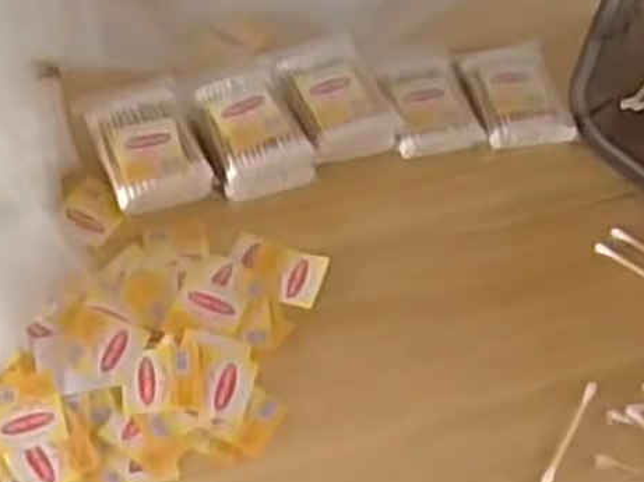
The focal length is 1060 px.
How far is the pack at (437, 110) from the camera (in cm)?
70.9
